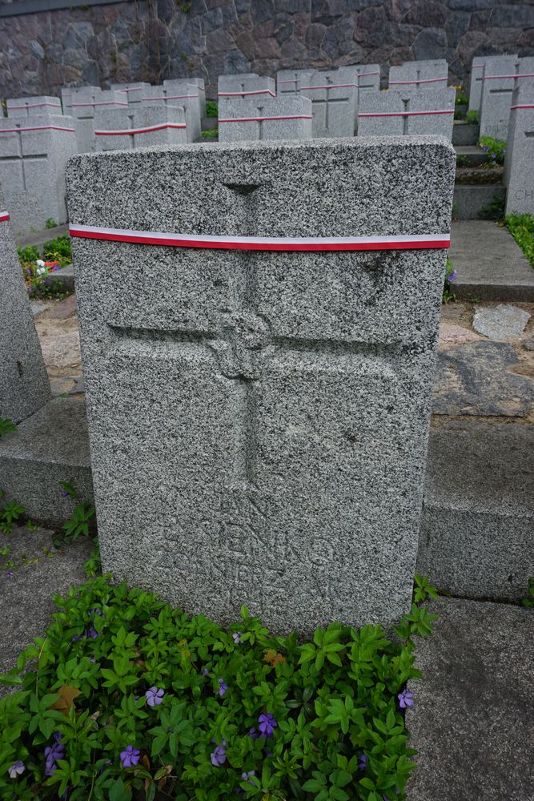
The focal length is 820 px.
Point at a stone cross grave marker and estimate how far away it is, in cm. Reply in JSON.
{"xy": [263, 369], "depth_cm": 112.3}
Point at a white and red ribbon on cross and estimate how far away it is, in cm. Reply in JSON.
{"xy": [268, 239], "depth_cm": 105.0}
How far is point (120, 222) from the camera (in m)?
1.100
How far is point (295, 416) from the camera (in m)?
1.127
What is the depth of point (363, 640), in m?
1.179
